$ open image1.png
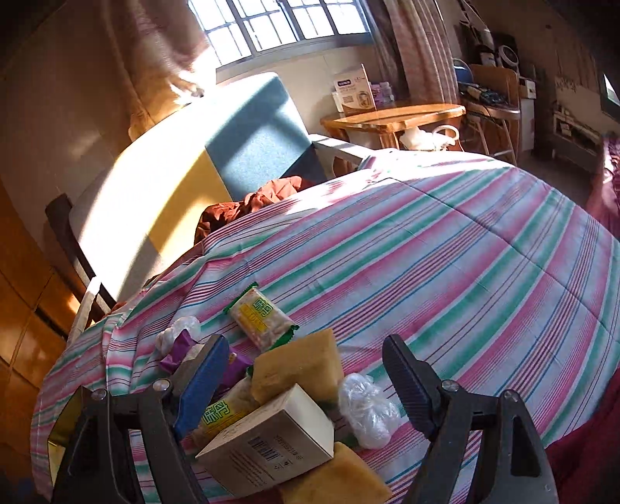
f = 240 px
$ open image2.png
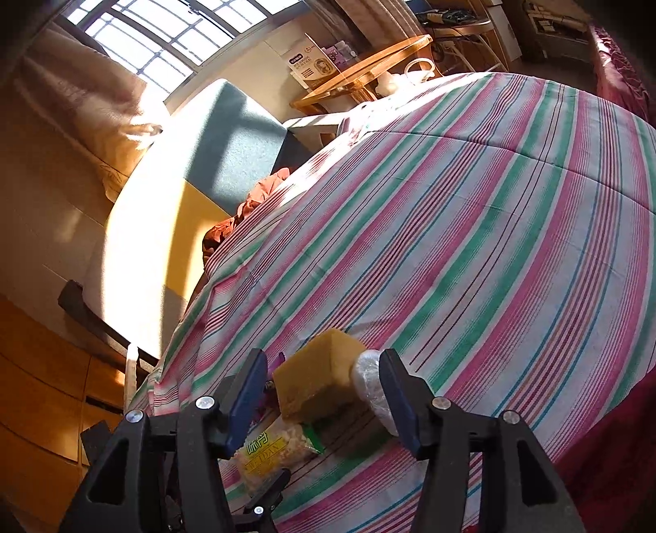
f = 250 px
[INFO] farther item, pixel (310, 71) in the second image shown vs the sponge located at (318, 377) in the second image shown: Pixel (310, 71) in the second image shown.
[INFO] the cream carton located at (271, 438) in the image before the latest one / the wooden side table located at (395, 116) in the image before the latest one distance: 99.5 cm.
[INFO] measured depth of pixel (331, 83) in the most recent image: 71.5 cm.
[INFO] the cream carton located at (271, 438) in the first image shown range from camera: 12.3 cm.
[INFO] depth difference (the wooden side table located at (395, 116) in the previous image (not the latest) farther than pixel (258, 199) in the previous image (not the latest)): 17.5 cm.
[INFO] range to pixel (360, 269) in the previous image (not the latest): 30.6 cm.
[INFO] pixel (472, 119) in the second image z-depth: 25.6 cm.
